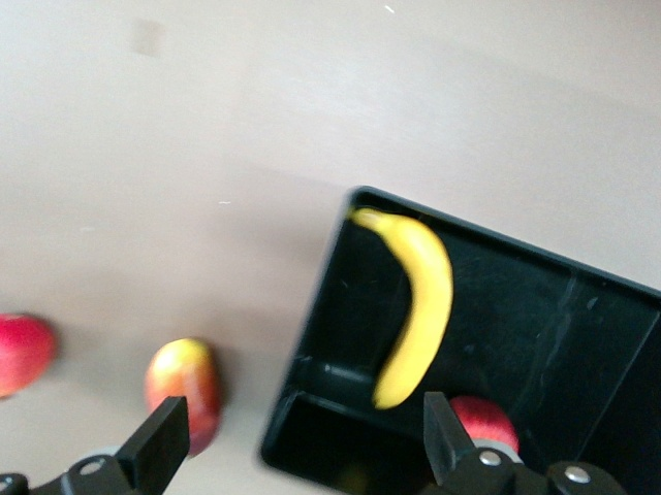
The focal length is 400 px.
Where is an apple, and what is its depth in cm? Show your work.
Pixel: (26, 337)
Edge pixels: (27, 316), (27, 385)
Apparent span = 385 − 316 = 69 px
Real span ≈ 7.0 cm
Depth = focal length × real span / apparent span = 400 × 7.0 / 69 = 40.6 cm
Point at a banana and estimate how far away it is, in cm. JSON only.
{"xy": [420, 253], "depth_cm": 34.6}
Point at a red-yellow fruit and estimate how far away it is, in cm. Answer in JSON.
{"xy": [182, 368], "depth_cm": 38.0}
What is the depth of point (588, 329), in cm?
38.5
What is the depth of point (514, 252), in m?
0.373
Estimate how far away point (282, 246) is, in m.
0.391
